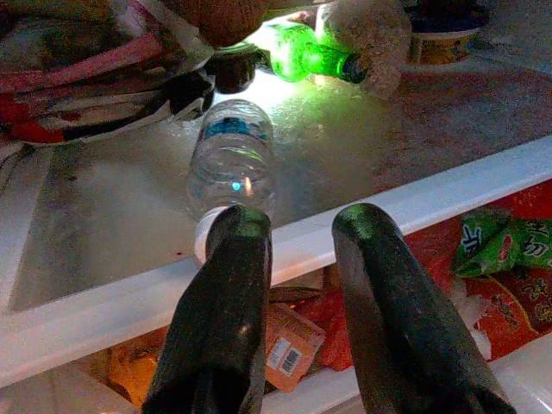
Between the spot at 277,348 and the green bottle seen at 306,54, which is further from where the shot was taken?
The green bottle seen at 306,54
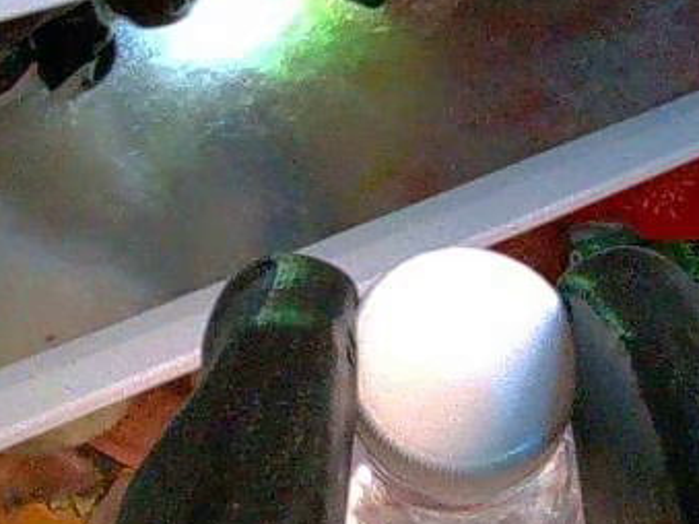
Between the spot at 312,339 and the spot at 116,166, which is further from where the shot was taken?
The spot at 116,166
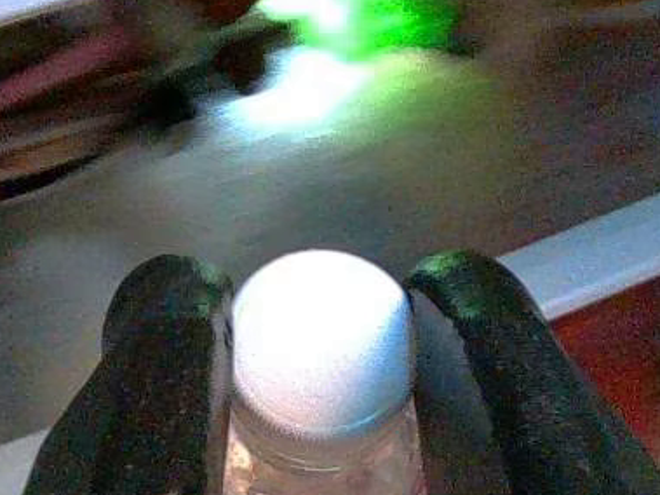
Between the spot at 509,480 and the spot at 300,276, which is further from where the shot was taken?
The spot at 300,276
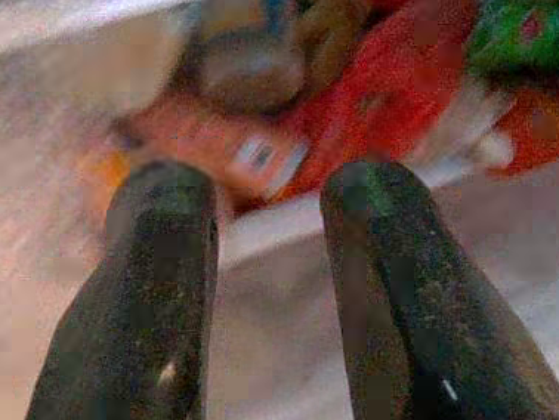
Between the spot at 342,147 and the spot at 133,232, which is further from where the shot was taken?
The spot at 342,147
